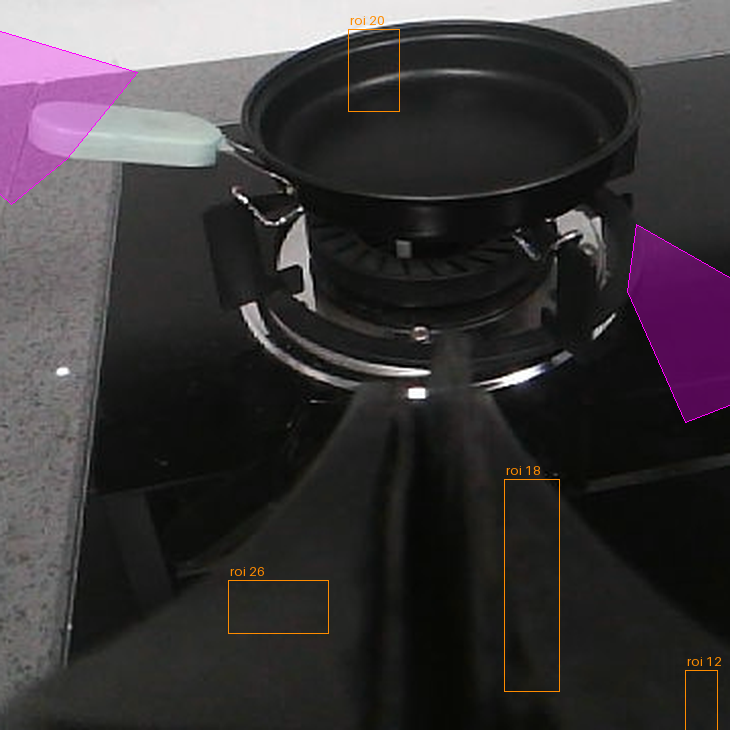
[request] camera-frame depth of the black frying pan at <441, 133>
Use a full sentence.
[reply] From the lens, the black frying pan at <441, 133> is about 44.7 cm away.
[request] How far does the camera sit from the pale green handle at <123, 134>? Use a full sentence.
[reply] From the viewpoint of this photo, the pale green handle at <123, 134> is 33.8 cm away.
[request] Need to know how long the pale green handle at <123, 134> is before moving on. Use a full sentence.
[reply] The length of the pale green handle at <123, 134> is about 6.5 cm.
